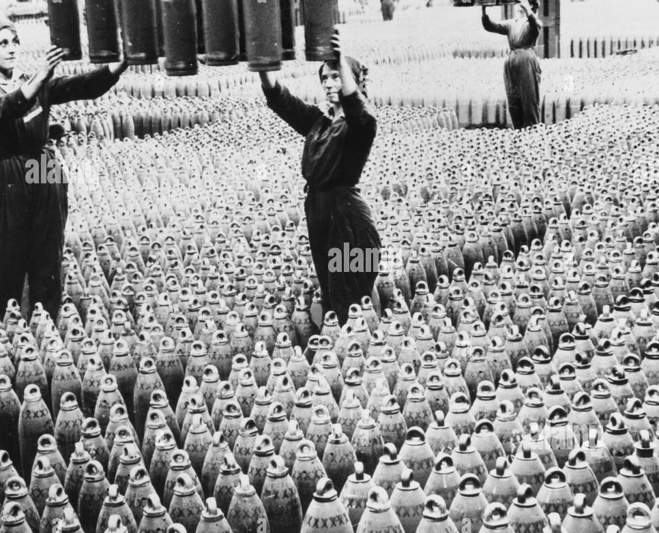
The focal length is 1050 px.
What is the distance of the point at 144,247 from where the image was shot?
5.38 metres

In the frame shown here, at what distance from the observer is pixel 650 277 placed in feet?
14.2

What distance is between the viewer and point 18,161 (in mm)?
4541

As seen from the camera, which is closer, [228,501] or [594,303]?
[228,501]

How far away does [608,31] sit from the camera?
63.4 ft

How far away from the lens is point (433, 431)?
2.69m

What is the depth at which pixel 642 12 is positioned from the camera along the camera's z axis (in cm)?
2164

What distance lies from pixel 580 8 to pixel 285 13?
2119 centimetres

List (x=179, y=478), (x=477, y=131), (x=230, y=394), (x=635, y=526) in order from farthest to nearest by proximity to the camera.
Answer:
(x=477, y=131)
(x=230, y=394)
(x=179, y=478)
(x=635, y=526)

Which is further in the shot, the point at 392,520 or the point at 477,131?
the point at 477,131

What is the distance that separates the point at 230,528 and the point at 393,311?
1.67 m

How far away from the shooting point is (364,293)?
4387mm

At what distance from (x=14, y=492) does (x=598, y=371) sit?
1.71 meters

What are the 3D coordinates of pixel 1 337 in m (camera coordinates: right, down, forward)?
(-1.15, 0.25, 3.69)

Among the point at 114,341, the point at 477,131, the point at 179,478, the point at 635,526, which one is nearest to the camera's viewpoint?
the point at 635,526

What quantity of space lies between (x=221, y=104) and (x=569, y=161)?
5.51 meters

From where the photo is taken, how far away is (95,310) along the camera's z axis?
4061 millimetres

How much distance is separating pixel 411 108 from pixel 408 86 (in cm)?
182

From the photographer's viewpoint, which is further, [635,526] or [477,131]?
[477,131]

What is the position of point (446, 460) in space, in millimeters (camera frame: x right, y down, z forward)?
(267, 442, 2366)

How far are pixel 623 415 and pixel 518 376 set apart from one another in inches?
15.6

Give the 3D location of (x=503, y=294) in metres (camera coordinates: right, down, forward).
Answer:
(0.68, 0.11, 4.06)

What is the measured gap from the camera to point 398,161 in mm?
7380
